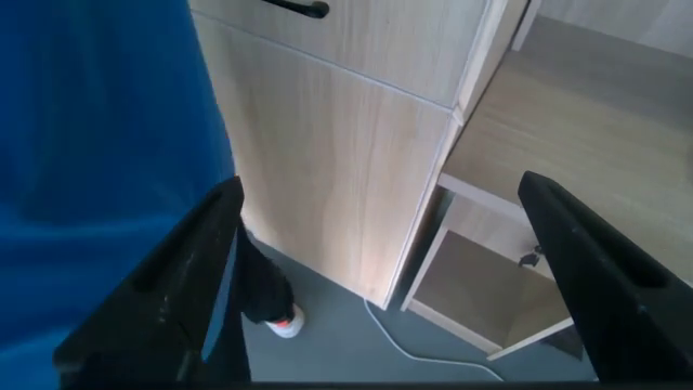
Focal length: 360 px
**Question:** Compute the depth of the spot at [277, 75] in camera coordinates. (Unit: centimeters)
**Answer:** 45.7 centimeters

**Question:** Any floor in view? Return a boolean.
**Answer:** true

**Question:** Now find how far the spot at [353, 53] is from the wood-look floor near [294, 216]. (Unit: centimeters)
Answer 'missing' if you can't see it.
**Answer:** missing

